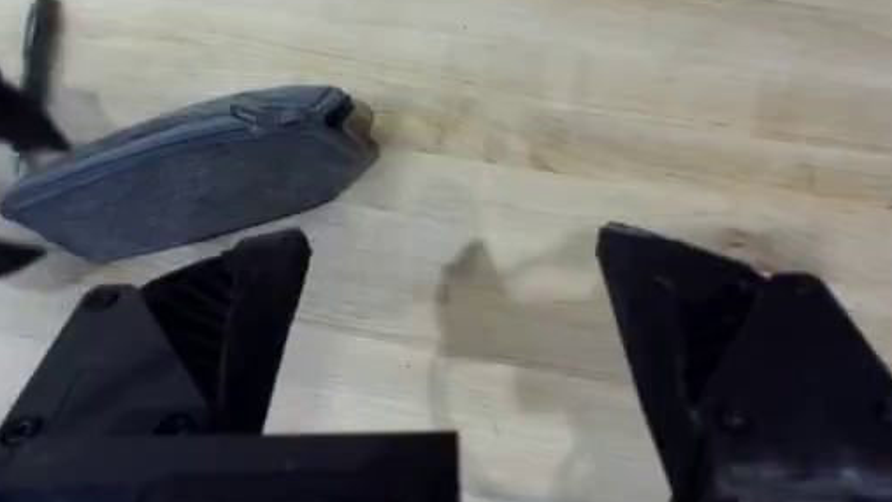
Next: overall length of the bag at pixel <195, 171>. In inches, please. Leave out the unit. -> 9.4
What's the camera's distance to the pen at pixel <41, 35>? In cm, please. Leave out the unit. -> 50.0
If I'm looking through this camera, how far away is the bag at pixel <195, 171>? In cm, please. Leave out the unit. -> 40.6
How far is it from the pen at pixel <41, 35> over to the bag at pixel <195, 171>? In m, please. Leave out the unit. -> 0.215
